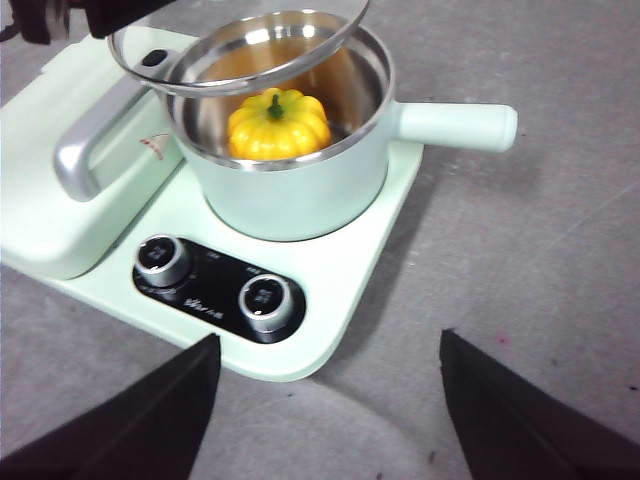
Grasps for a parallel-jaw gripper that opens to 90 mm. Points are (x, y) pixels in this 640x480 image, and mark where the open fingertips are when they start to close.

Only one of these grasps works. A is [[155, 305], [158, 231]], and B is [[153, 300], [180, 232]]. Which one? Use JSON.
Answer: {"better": "A", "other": "blocked"}

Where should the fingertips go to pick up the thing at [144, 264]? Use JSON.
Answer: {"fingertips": [[125, 244], [212, 285]]}

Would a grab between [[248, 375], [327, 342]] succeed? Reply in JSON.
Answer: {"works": false, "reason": "misses"}

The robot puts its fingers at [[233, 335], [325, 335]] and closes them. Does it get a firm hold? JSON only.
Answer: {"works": false, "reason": "slips"}

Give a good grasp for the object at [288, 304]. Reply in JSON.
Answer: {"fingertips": [[214, 322], [326, 292]]}

